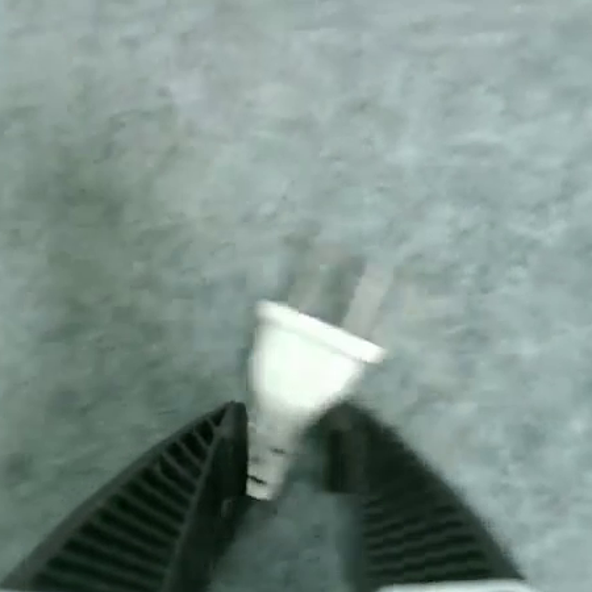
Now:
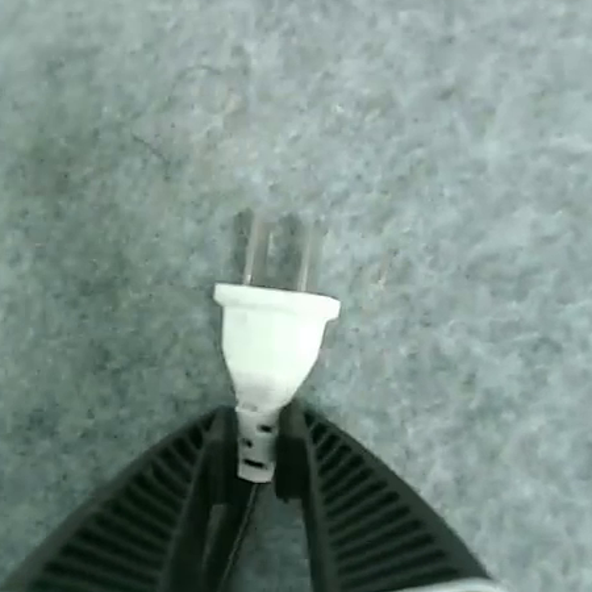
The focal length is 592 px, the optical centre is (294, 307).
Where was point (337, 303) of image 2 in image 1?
moved
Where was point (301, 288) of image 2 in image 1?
moved
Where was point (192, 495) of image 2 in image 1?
on the gripper
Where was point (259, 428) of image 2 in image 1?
moved
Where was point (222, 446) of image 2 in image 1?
on the gripper
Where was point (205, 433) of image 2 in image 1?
on the gripper
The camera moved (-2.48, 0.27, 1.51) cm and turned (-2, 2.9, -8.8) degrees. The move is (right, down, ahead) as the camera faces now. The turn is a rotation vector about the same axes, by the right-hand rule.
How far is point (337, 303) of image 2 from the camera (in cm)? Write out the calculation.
Same point in image 1: it moved, so can't triangulate
Depth by eye: about 13.5 cm
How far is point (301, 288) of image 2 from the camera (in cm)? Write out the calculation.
Same point in image 1: it moved, so can't triangulate
Depth by eye: about 13.8 cm
